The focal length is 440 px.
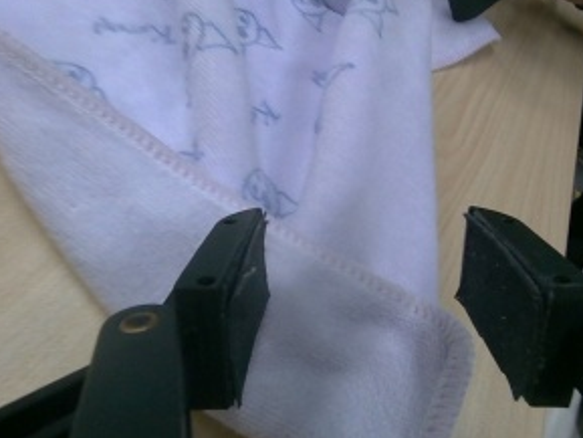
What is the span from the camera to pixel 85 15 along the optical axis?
0.506 feet

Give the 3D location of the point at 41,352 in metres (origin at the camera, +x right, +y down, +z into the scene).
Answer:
(-0.057, 0.031, 0.104)

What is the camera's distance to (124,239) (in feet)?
0.325

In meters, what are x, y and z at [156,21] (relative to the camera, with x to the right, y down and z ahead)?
(-0.049, -0.072, 0.160)

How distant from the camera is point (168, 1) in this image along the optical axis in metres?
0.167

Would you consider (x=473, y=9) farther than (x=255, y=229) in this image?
Yes

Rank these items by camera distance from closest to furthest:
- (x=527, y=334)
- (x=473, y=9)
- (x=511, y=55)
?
1. (x=527, y=334)
2. (x=473, y=9)
3. (x=511, y=55)

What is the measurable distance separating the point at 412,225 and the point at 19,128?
0.342 feet

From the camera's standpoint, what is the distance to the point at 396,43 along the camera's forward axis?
173mm

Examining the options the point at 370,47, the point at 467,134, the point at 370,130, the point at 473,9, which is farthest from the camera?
the point at 473,9

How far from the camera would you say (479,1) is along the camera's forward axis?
23.0cm

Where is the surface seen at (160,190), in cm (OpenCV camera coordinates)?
(-3.1, -0.7, 10.5)

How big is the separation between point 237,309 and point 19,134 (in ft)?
0.225

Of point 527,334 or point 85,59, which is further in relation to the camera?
point 85,59

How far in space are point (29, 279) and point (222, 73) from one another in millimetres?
77

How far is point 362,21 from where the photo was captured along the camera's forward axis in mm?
172

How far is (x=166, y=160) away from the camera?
109mm

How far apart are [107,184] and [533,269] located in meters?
0.090

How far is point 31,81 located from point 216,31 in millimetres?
60

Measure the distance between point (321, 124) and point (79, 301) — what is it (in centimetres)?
8.5

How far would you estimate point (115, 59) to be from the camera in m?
0.143

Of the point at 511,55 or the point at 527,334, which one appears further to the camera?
the point at 511,55

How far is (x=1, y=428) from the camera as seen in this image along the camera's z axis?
0.057 meters
